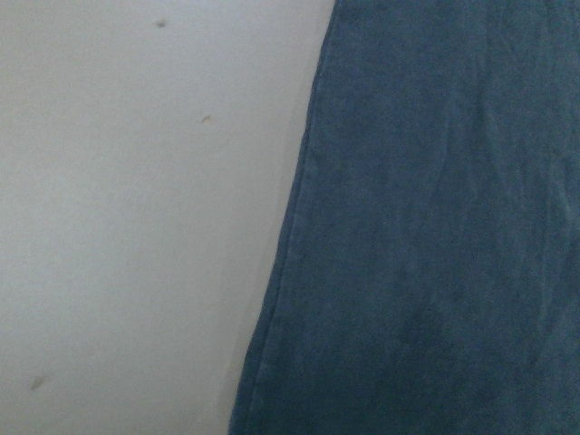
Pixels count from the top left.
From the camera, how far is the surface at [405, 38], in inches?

Approximately 8.6in.

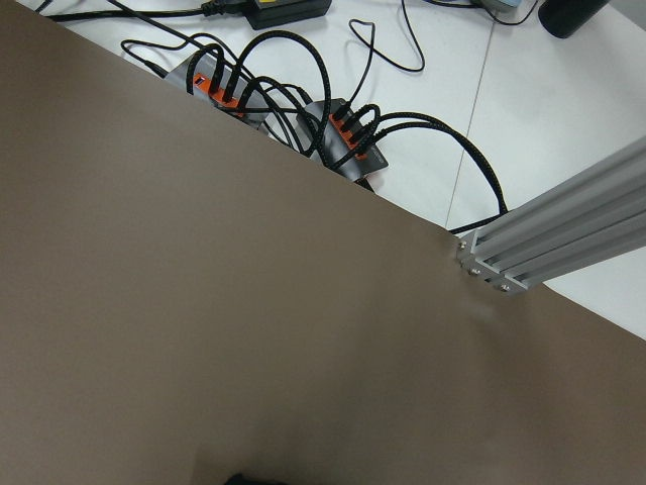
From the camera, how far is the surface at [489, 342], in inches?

Approximately 16.2in.

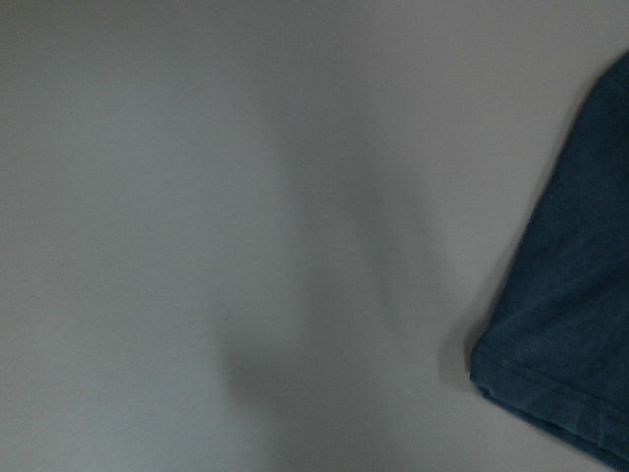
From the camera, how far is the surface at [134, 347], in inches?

Approximately 11.5in.

